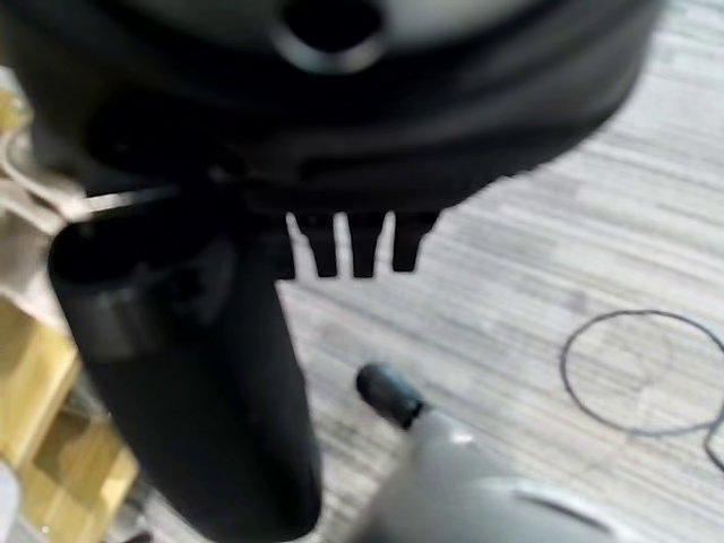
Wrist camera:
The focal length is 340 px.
The camera is separated from the spot at (537, 356) by 536 mm.
The camera is separated from the spot at (462, 22) by 45 mm.
The camera is separated from the spot at (162, 367) by 66 mm.
The camera is separated from the spot at (178, 492) by 85 mm.
